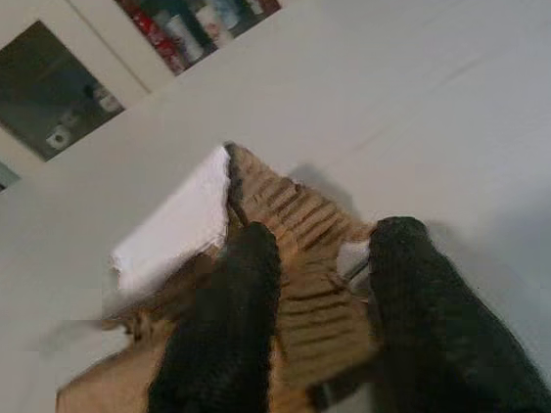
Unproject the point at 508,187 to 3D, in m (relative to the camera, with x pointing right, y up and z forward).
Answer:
(0.068, 0.006, 0.112)

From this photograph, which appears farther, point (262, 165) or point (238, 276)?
point (262, 165)

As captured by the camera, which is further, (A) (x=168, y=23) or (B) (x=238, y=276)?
(A) (x=168, y=23)

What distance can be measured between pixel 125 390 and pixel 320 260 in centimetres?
6.7

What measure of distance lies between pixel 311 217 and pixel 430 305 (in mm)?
69

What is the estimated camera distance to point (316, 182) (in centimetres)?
16.4

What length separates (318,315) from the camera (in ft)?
0.338

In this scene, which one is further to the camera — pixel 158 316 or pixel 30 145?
pixel 30 145

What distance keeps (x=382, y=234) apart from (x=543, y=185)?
0.055m

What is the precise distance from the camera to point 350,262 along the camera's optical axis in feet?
0.372

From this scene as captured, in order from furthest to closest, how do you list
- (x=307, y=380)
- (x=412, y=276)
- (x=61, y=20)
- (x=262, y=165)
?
1. (x=61, y=20)
2. (x=262, y=165)
3. (x=307, y=380)
4. (x=412, y=276)

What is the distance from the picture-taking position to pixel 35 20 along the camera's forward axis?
0.675m

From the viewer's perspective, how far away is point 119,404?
0.112 m

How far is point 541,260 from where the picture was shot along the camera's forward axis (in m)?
0.094

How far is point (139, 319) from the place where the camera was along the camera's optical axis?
5.27 inches

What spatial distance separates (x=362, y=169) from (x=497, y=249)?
62mm

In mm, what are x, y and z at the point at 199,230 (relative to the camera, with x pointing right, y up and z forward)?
(-25, -8, 130)

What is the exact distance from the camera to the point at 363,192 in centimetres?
14.6

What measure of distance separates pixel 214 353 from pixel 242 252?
0.025 meters

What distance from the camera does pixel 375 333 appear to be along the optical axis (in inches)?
3.90

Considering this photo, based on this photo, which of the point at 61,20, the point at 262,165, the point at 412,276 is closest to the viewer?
the point at 412,276

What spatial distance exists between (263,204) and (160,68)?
2.361 ft

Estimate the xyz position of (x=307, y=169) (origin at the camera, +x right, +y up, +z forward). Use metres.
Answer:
(0.014, 0.016, 0.172)
